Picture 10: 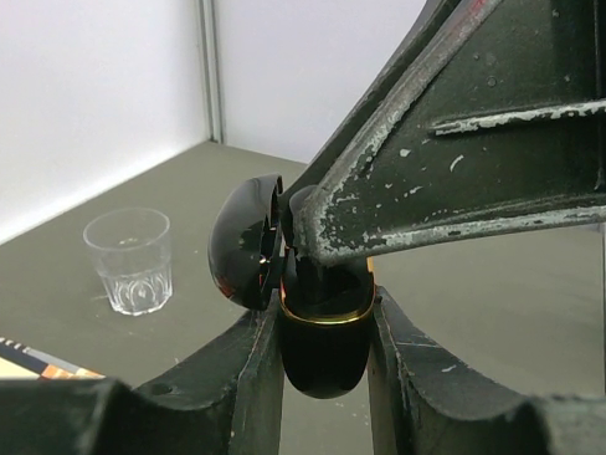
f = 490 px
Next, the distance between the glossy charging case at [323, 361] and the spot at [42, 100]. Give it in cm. 69.1 cm
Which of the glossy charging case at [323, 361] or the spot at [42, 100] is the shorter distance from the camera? the glossy charging case at [323, 361]
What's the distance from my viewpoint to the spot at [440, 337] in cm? 49.3 cm
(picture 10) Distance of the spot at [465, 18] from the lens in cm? 9.7 cm
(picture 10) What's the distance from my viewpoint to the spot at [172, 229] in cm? 67.4 cm
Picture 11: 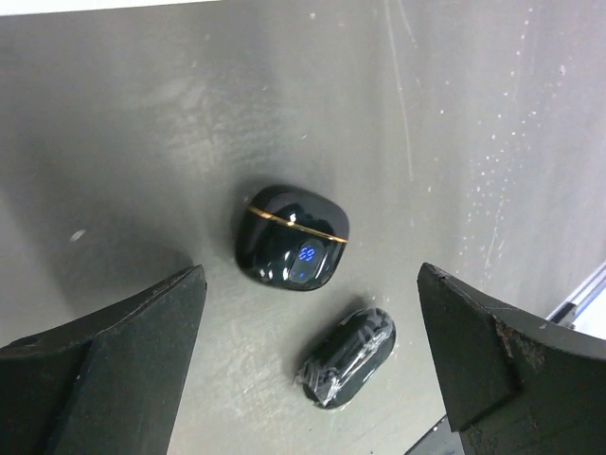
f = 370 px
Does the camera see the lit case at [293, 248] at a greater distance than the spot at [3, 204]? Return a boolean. true
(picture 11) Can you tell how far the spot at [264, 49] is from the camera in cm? 14.3 cm
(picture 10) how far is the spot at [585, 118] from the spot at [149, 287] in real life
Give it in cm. 47.1 cm
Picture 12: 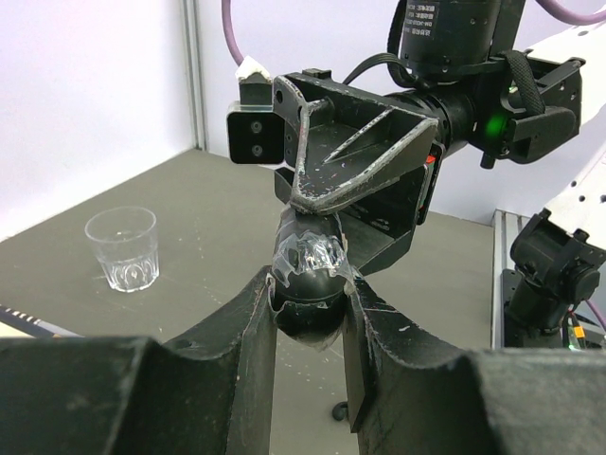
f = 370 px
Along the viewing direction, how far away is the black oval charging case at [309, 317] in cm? 10.6 cm
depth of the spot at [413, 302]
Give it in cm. 51.6 cm
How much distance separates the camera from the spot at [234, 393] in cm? 6.4 cm
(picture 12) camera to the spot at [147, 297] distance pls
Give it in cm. 48.8 cm
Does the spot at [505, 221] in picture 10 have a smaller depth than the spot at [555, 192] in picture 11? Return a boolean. true
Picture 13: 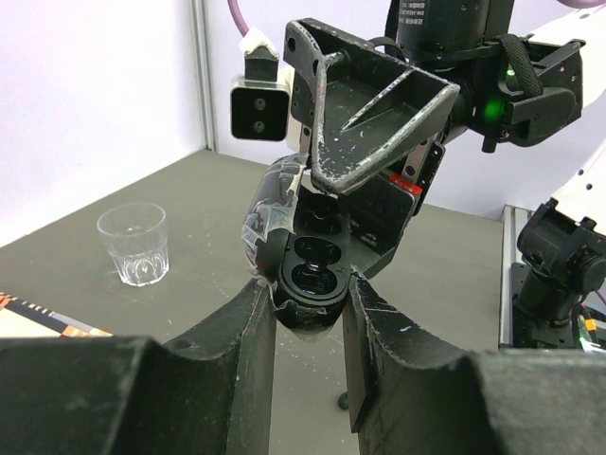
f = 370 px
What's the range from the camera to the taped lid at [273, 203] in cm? 11.3 cm
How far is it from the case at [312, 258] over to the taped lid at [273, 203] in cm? 2.8 cm
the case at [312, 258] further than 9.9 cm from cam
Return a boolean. true
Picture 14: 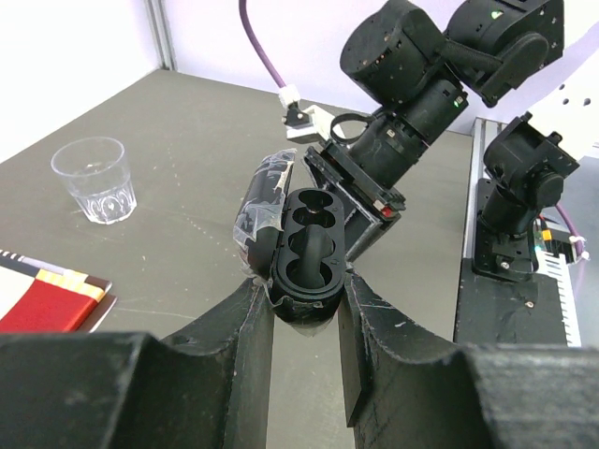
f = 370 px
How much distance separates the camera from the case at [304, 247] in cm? 12.1 cm
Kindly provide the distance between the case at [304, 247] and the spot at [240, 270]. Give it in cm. 33.7 cm
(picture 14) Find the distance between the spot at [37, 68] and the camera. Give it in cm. 61.4 cm
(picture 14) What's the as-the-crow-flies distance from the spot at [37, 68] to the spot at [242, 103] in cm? 35.3 cm
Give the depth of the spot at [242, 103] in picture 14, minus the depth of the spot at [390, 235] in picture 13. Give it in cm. 51.7 cm
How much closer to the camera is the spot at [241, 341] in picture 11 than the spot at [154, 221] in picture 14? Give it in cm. 32.0 cm
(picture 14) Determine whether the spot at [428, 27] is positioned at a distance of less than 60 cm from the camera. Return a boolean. true
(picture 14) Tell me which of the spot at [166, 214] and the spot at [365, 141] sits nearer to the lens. the spot at [365, 141]
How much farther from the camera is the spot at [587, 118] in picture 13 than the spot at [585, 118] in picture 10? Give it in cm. 51.8 cm
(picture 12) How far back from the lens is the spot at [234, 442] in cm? 7.3 cm
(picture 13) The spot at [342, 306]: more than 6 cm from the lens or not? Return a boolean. true
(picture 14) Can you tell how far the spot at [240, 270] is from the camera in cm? 44.6 cm
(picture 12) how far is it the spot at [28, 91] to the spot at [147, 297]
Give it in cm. 38.4 cm
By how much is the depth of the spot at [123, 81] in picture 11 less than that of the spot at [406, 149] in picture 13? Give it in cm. 3.4 cm
